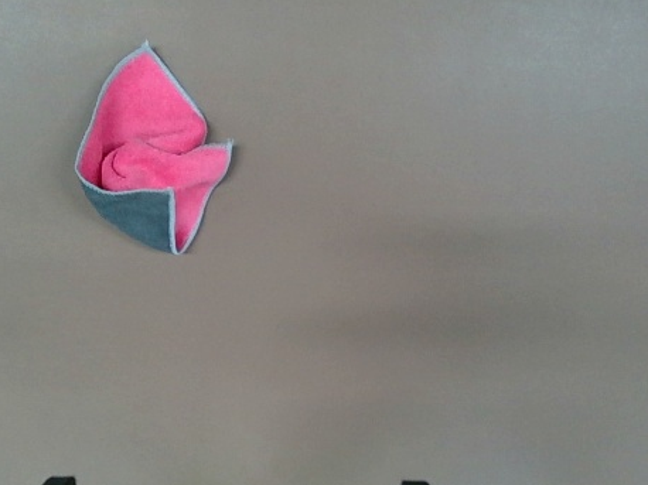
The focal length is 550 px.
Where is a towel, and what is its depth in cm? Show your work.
Pixel: (150, 174)
Edge pixels: (117, 227), (183, 91)
Apparent span = √((183 - 117)² + (227 - 91)²) = 151 px
Physical span ≈ 14.8 cm
Depth = focal length · physical span / apparent span = 550 · 14.8 / 151 = 53.9 cm
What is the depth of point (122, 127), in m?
0.53
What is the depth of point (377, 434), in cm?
68.1
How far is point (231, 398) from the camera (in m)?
0.65
